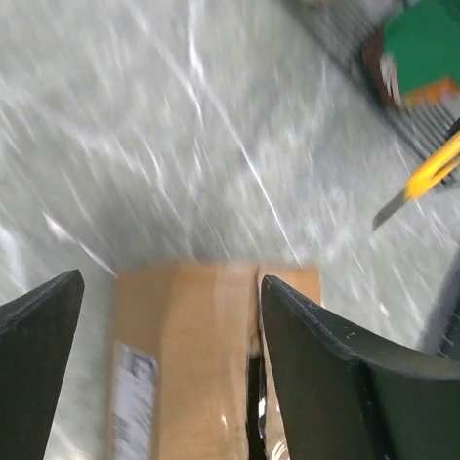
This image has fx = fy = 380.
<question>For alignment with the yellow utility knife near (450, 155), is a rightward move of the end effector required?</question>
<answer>Yes.</answer>
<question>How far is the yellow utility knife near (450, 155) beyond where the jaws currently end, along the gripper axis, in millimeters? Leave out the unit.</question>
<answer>98</answer>
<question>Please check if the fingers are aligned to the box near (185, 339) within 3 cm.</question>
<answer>No.</answer>
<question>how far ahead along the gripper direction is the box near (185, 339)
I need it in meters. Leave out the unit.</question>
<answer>0.011</answer>
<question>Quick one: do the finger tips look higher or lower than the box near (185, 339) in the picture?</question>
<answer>Higher.</answer>
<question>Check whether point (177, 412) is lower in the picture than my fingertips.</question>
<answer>Yes.</answer>
